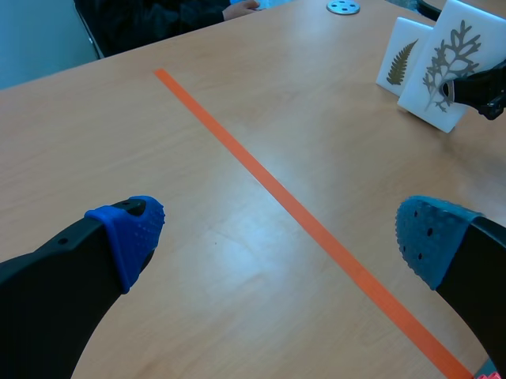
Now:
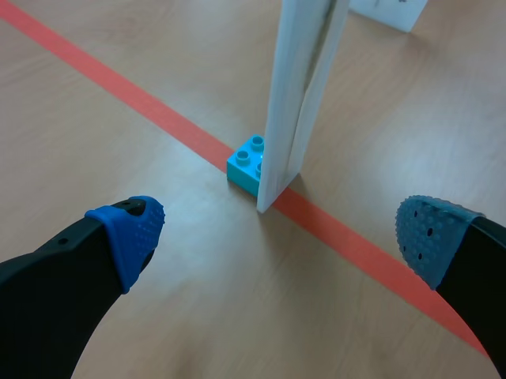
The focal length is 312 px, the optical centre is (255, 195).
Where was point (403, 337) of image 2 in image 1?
[381, 338]
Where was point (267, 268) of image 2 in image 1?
[307, 278]
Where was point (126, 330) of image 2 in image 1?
[224, 290]
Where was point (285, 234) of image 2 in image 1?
[322, 261]
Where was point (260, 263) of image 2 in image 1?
[304, 274]
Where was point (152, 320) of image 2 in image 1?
[239, 289]
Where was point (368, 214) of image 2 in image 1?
[379, 261]
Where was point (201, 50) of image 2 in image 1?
[293, 136]
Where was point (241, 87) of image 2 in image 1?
[314, 164]
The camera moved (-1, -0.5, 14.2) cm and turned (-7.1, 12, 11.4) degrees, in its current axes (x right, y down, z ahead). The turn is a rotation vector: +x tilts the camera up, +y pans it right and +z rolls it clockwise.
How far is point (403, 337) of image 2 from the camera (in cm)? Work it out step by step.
Match in image 1: (381, 338)
Lens distortion: small
Corrected for the turn = (381, 338) rotated by (7.1, -12, -11.4) degrees = (326, 268)
Shift in x = 326 - 403 = -77 px
Pixels from centre = 326 - 255 = 71 px
Depth = (focal length * move right - pixels from centre * move ahead) / shift = (312 * (-1) - 71 * 14.2) / (-77) = (-312 - 1008.2) / (-77) = -1320.2 / (-77) = 17.1 cm
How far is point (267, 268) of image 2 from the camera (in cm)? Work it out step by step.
Match in image 1: (307, 278)
Lens distortion: small
Corrected for the turn = (307, 278) rotated by (7.1, -12, -11.4) degrees = (252, 232)
Shift in y = 232 - 268 = -36 px
Pixels from centre = 232 - 195 = 37 px
Depth = (focal length * move down - pixels from centre * move ahead) / shift = (312 * (-0.5) - 37 * 14.2) / (-36) = (-156 - 525.4) / (-36) = -681.4 / (-36) = 18.9 cm
